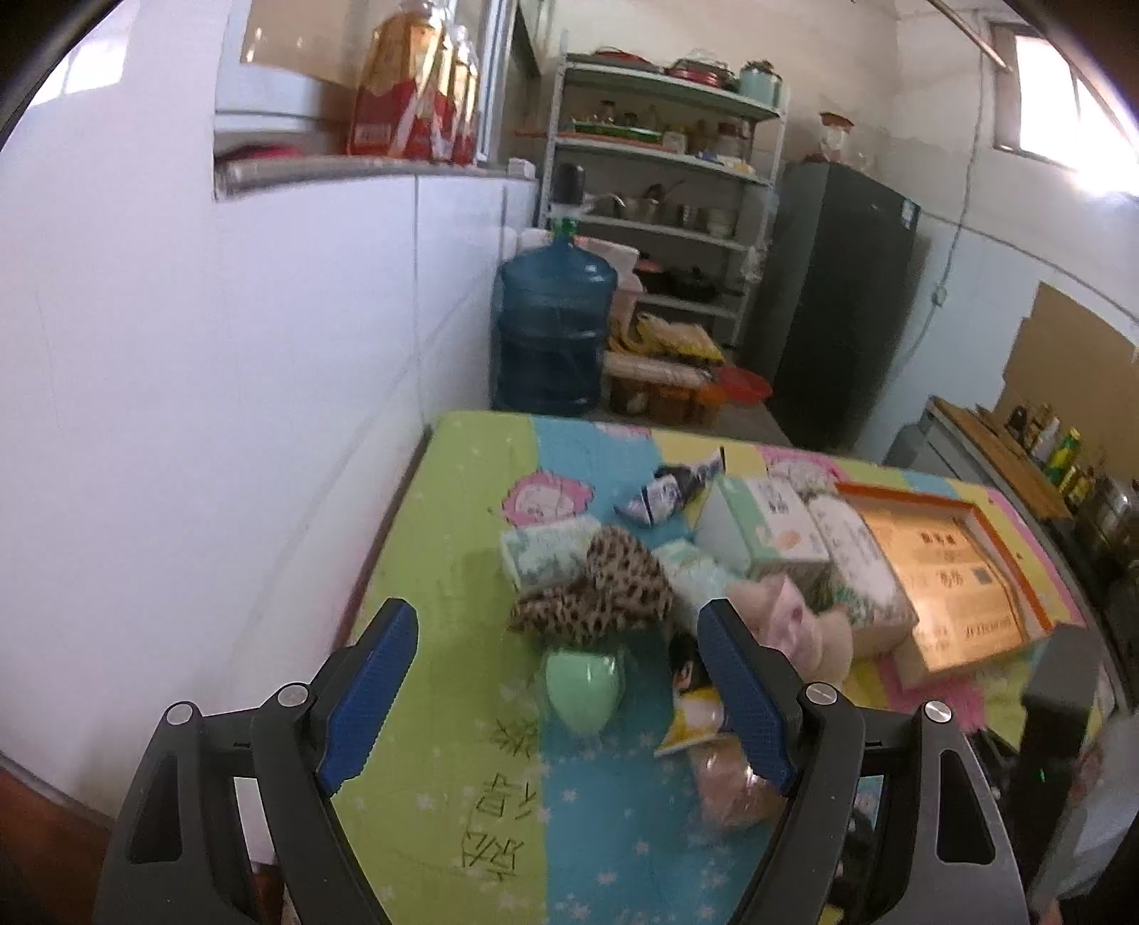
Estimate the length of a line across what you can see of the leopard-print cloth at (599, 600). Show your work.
Actual size ≈ 7.3 cm
Edges: (552, 640), (653, 556)
Size in the image = √((653 − 552)² + (640 − 556)²) = 131 px
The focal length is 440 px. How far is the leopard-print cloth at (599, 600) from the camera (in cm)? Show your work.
Depth = focal length × actual size / size in the image = 440 × 7.3 / 131 = 24.5 cm
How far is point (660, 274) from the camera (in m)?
1.87
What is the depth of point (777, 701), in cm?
7.1
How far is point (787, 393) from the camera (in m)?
1.94
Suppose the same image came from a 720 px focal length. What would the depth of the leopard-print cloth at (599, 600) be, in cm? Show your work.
Depth = focal length × actual size / size in the image = 720 × 7.3 / 131 = 40.1 cm
